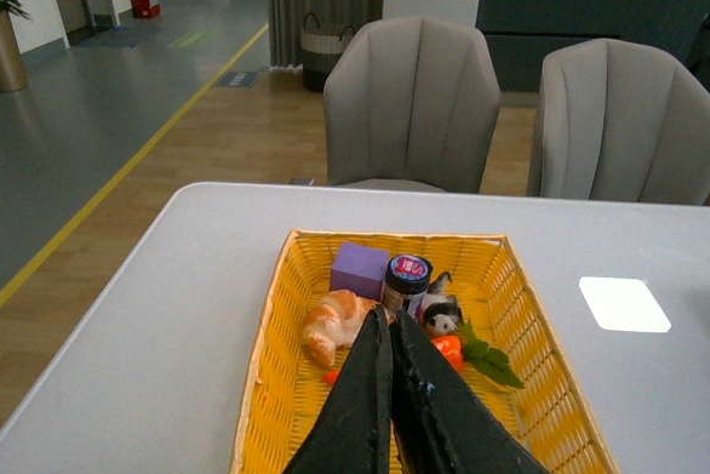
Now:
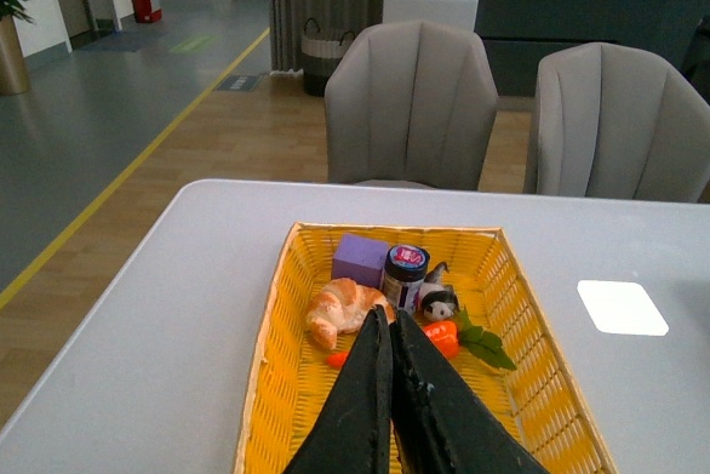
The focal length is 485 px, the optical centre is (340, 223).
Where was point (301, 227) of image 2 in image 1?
[298, 234]
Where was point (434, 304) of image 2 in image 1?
[437, 317]
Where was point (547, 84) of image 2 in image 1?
[551, 81]
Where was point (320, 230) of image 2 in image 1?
[318, 238]
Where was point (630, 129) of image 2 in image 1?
[637, 127]
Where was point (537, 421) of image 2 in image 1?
[546, 443]
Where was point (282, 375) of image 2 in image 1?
[278, 394]
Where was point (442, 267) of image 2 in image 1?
[445, 277]
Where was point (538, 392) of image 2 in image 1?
[547, 412]
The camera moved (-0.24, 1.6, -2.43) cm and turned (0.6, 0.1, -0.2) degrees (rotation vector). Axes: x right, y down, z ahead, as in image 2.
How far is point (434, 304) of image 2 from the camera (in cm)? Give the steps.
Match in image 1: (437, 317)
Lens distortion: small
Corrected for the turn = (437, 317) rotated by (-0.6, -0.1, 0.2) degrees = (436, 323)
Shift in y = 323 - 304 = 19 px
Pixels from centre = 323 - 223 = 100 px
Depth = (focal length * move down - pixels from centre * move ahead) / shift = (485 * 1.6 - 100 * (-2.43)) / 19 = (776 - (-243)) / 19 = 1019 / 19 = 53.6 cm
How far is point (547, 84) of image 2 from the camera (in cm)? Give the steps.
Match in image 1: (551, 81)
Lens distortion: small
Corrected for the turn = (551, 81) rotated by (-0.6, -0.1, 0.2) degrees = (550, 87)
Shift in x = 550 - 547 = 3 px, too small to triangulate
Depth by eye ≈ 107.1 cm
